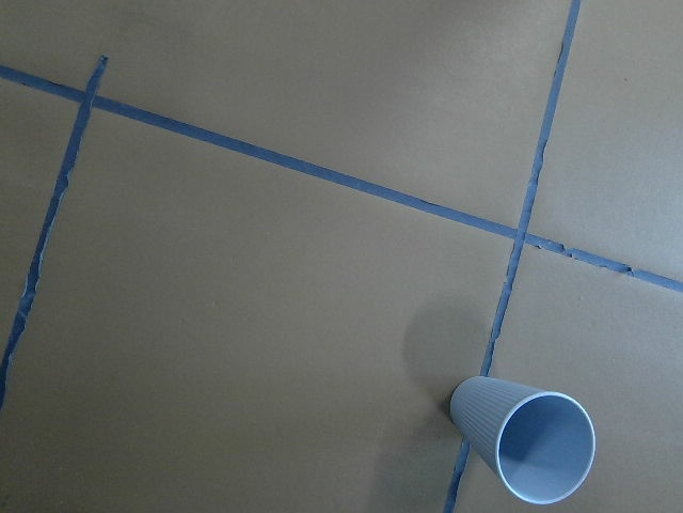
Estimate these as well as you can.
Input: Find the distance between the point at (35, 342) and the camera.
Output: Approx. 39.4 cm
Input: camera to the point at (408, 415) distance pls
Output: Approx. 45.7 cm
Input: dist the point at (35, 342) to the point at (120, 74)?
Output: Approx. 22.7 cm
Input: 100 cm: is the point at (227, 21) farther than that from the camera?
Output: No
